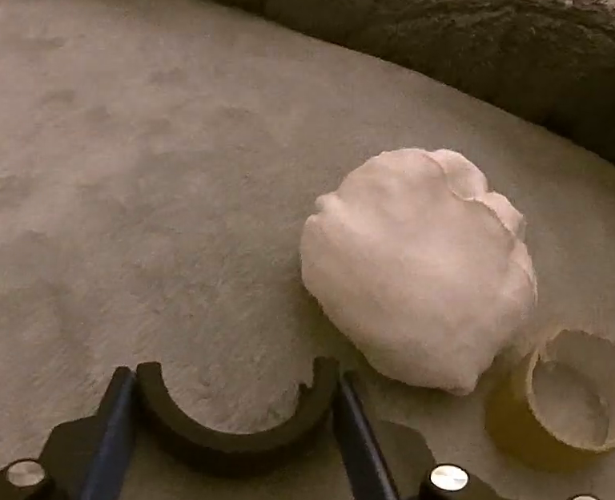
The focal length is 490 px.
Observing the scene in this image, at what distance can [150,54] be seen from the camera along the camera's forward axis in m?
0.226

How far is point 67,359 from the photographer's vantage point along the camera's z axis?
0.118 metres

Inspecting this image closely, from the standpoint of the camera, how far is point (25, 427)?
0.103 m

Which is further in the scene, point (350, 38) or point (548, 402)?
point (350, 38)

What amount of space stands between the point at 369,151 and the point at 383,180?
68mm

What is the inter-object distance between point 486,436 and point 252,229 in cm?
9.9

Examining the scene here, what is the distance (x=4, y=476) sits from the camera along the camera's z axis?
0.215 ft

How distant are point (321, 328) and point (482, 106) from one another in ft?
0.563

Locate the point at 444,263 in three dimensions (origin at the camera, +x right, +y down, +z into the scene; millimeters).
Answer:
(37, 3, 128)

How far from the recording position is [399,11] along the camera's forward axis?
24.3 cm

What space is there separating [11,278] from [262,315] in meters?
0.078

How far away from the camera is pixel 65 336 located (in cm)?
12.2

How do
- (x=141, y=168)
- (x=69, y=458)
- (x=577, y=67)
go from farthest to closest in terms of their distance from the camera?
(x=577, y=67) → (x=141, y=168) → (x=69, y=458)

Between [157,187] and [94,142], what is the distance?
0.037 meters

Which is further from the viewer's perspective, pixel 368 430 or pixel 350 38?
pixel 350 38

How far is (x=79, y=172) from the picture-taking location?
164mm

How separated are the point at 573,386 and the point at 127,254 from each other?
155mm

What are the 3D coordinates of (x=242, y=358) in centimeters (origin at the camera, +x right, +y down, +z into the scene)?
(-1.7, 3.0, 13.1)

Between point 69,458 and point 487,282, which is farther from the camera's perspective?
point 487,282

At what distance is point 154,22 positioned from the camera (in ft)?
0.820

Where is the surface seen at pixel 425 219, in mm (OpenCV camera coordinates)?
(33, -8, 133)

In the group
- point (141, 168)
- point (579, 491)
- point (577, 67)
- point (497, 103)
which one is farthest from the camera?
point (497, 103)

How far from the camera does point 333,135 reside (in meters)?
0.205
